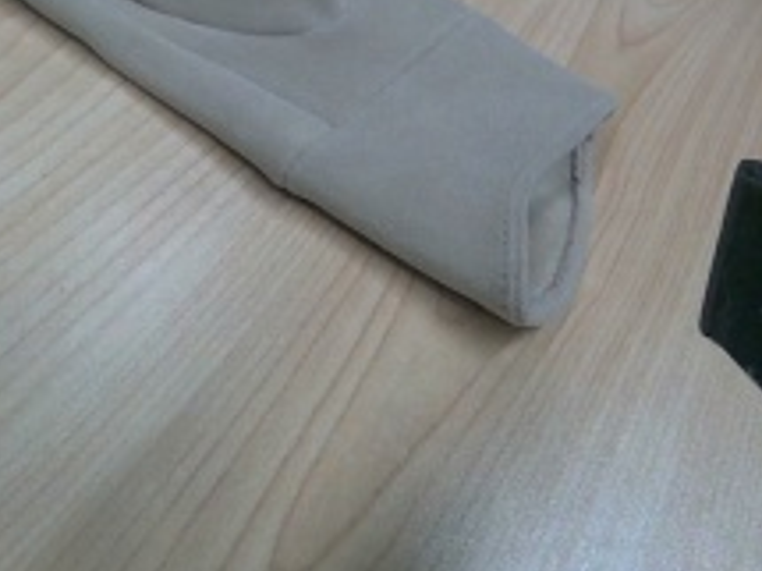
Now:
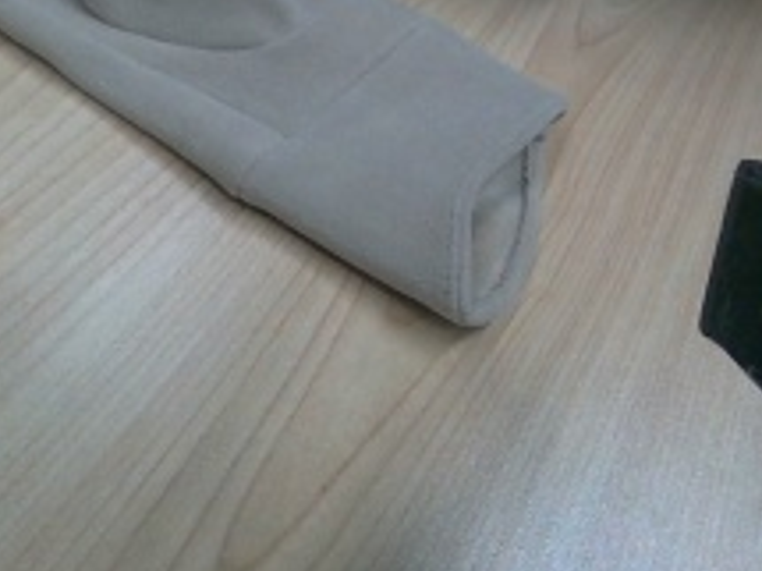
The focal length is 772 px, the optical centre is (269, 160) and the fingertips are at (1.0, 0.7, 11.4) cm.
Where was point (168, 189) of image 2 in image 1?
[209, 176]
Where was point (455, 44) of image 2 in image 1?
[502, 37]
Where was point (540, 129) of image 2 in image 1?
[592, 127]
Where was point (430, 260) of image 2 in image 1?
[485, 257]
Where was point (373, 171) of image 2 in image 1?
[423, 164]
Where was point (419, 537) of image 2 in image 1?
[479, 544]
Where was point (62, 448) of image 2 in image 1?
[103, 441]
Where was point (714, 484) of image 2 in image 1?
out of view
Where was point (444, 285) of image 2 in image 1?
[501, 283]
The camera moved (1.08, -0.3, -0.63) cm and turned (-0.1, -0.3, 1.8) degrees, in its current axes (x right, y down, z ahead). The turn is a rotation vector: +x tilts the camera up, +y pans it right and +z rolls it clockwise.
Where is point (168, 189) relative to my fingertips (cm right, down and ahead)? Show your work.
Same point in image 1: (209, 176)
Lens distortion: small
Without the rotation = (209, 176) rotated by (0.1, 0.3, -1.8) degrees = (214, 176)
Shift in x = 214 - 168 = 46 px
Pixels from centre = 214 - 269 = -55 px
Depth = (focal length * move right - pixels from centre * move ahead) / shift = (772 * 1.08 - (-55) * (-0.63)) / 46 = (833.76 - 34.65) / 46 = 799.11 / 46 = 17.4 cm
Right of the camera = (x - centre x) * depth / focal length = (168 - 269) * 17.4 / 772 = -2.3 cm
Down from the camera = (y - centre y) * depth / focal length = (189 - 160) * 17.4 / 772 = 0.7 cm
Offset = (right, down, depth) - fingertips = (-2.3, 0.7, 17.4) - (1.0, 0.7, 11.4) = (-3.3, 0.0, 6.0) cm
If I closed now, would that point be between the fingertips? no
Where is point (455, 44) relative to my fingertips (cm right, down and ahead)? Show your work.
Same point in image 1: (502, 37)
Lens distortion: small
Without the rotation = (502, 37) rotated by (0.1, 0.3, -1.8) degrees = (502, 28)
Shift in x = 502 - 455 = 47 px
Pixels from centre = 502 - 269 = 233 px
Depth = (focal length * move right - pixels from centre * move ahead) / shift = (772 * 1.08 - 233 * (-0.63)) / 47 = (833.76 - (-146.79)) / 47 = 980.55 / 47 = 20.9 cm
Right of the camera = (x - centre x) * depth / focal length = (455 - 269) * 20.9 / 772 = 5.0 cm
Down from the camera = (y - centre y) * depth / focal length = (44 - 160) * 20.9 / 772 = -3.1 cm
Offset = (right, down, depth) - fingertips = (5.0, -3.1, 20.9) - (1.0, 0.7, 11.4) = (4.0, -3.8, 9.5) cm
If I closed now, would that point be between the fingertips? no
